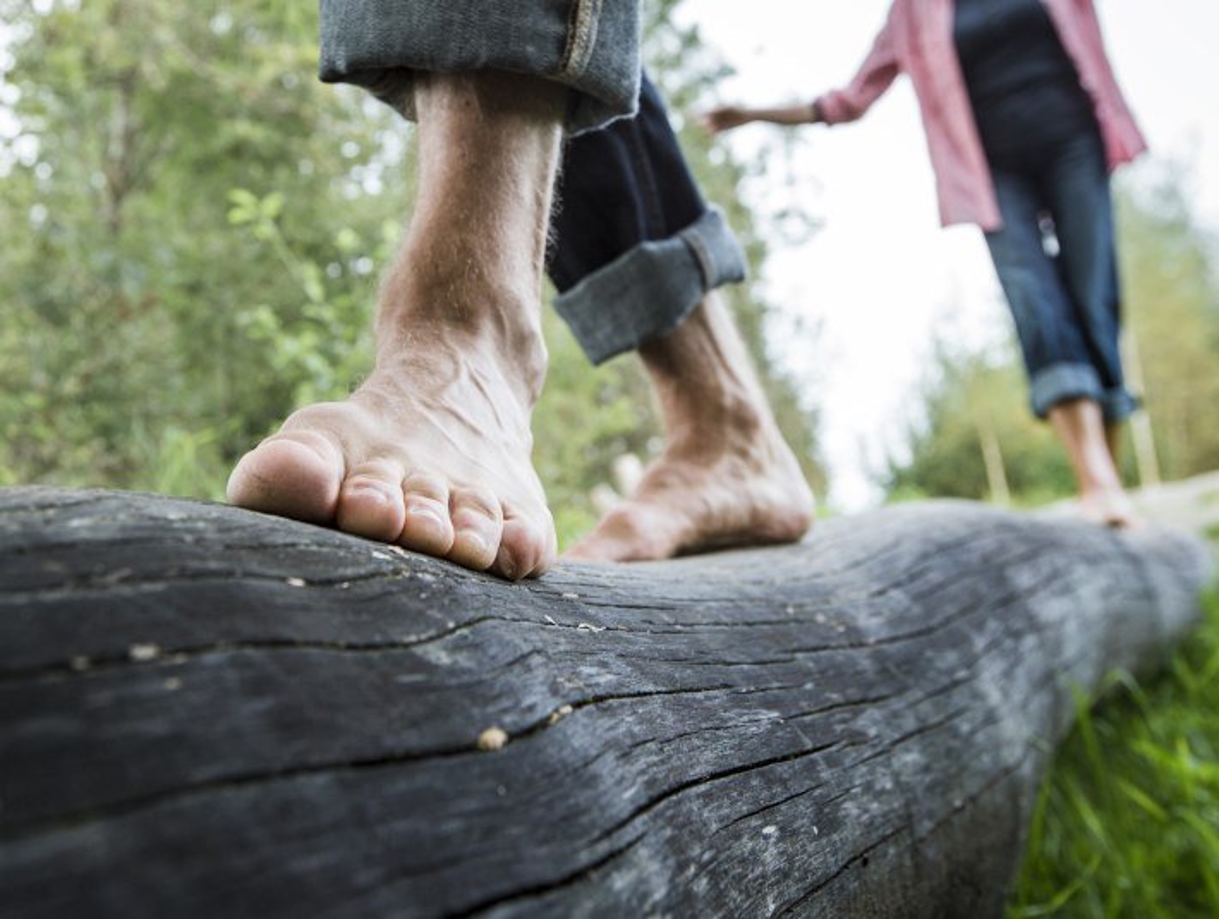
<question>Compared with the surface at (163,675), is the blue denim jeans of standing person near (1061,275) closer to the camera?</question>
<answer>No.</answer>
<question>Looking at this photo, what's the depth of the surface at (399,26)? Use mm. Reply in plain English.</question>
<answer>In camera coordinates, the surface at (399,26) has a depth of 1567 millimeters.</answer>
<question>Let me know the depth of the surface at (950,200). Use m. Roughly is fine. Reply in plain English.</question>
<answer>From the lens, the surface at (950,200) is about 3.50 meters away.</answer>
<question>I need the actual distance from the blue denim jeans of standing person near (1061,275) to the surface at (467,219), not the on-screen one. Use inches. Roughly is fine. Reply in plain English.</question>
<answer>A straight line from the blue denim jeans of standing person near (1061,275) to the surface at (467,219) would be 96 inches long.</answer>
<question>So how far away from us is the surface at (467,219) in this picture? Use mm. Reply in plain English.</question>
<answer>From where the picture was taken, the surface at (467,219) is about 1599 millimeters away.</answer>
